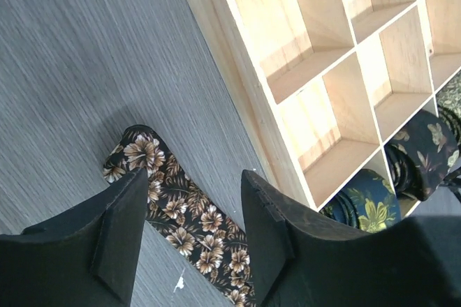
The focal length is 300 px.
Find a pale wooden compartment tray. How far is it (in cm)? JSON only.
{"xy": [341, 45], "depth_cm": 27.9}
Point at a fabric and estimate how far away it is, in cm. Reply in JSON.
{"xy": [207, 237], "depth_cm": 27.2}
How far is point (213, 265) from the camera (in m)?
0.285
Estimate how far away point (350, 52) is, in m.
0.268
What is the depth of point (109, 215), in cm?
8.8
